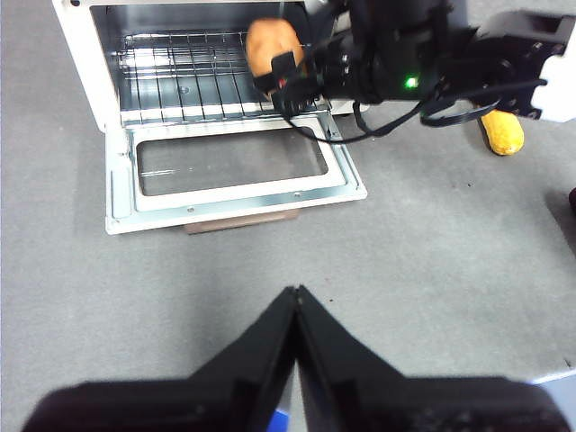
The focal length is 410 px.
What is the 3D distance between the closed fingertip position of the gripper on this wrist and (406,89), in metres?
0.268

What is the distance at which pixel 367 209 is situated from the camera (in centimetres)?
53.1

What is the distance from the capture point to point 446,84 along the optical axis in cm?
31.9

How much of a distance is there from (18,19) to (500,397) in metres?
0.828

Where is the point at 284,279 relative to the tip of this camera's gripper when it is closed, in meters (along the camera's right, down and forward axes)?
(-0.012, 0.042, 0.340)

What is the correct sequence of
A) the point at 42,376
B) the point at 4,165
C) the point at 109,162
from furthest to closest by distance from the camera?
the point at 4,165, the point at 109,162, the point at 42,376

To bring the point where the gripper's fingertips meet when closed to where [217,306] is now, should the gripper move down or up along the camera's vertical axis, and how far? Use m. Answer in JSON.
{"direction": "down", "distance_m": 0.066}

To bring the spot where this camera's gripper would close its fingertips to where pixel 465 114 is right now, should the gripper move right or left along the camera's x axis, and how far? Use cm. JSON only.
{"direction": "right", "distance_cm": 13.1}

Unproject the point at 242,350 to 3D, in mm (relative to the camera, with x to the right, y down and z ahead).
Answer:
(-11, 29, 89)

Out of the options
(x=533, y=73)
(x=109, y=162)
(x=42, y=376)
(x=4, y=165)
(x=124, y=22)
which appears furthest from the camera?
(x=124, y=22)

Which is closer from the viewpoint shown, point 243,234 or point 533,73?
point 533,73

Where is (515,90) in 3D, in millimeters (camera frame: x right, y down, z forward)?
(156, -89, 291)

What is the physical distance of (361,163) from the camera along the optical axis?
1.874 feet

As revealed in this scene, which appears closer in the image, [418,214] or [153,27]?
[418,214]

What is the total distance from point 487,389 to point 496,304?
0.480 m

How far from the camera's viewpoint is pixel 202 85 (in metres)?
0.565

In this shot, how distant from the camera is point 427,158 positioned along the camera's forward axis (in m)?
0.591

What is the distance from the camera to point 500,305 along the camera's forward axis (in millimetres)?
479

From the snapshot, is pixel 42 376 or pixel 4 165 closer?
pixel 42 376

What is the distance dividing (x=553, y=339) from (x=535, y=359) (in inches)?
1.47

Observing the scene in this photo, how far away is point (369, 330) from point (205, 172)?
281 millimetres

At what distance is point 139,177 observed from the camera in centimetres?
51.4

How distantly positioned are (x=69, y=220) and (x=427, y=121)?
398 millimetres

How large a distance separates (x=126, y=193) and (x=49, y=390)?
0.200 meters

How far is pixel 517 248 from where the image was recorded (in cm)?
52.5

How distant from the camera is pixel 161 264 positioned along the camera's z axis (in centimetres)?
45.4

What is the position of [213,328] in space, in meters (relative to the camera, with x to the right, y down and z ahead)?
(-0.084, 0.116, 0.422)
